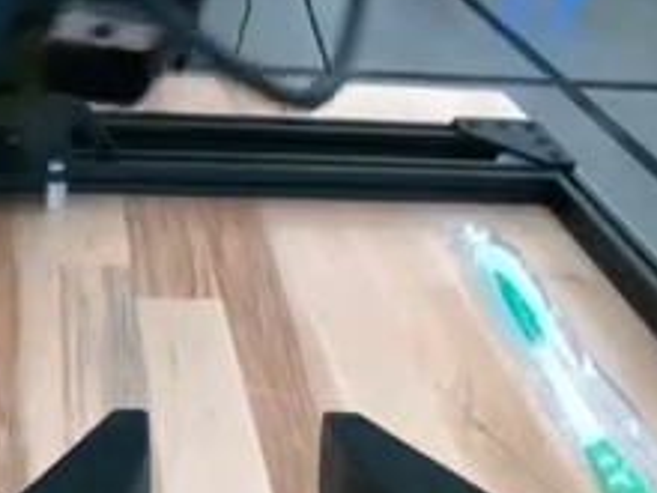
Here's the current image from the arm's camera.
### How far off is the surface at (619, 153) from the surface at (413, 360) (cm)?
256.8 centimeters

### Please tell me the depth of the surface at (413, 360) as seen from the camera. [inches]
19.1 inches

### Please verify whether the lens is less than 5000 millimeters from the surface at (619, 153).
yes

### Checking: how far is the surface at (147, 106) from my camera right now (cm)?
66.4 centimeters

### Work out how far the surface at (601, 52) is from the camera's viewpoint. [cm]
364.3 centimeters

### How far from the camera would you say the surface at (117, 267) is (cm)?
50.2 centimeters

